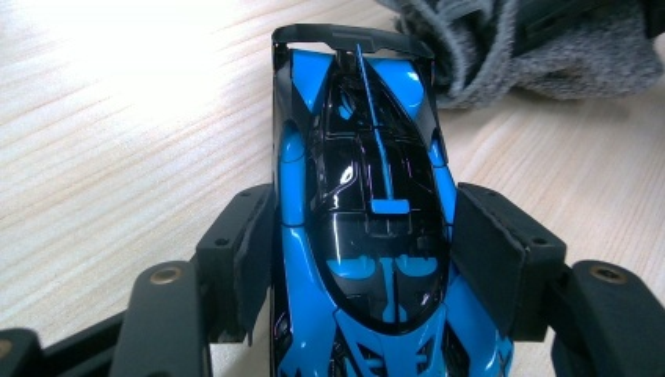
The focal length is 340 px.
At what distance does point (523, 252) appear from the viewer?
64 mm

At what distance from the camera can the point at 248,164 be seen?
140 millimetres

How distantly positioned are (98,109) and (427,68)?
139mm

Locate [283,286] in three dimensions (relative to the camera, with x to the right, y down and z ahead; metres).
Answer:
(-0.012, 0.023, 0.081)

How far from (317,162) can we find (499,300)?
5.6cm

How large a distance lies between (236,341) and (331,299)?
23 millimetres

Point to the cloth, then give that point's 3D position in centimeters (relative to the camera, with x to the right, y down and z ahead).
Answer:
(534, 54), at (9.2, -6.1, 15.4)

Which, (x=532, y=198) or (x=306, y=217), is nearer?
(x=306, y=217)

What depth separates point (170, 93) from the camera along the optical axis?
154mm

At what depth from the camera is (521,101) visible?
0.19m

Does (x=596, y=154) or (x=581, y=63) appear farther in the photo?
(x=596, y=154)

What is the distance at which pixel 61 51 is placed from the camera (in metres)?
0.16

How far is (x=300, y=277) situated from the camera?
81 millimetres

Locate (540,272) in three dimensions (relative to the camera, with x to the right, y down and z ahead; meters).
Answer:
(0.040, 0.016, 0.064)

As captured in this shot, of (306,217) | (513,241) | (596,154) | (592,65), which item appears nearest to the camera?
(513,241)

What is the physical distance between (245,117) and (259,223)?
0.09m

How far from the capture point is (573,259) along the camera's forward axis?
0.14 metres

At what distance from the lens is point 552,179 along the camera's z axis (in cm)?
16.2
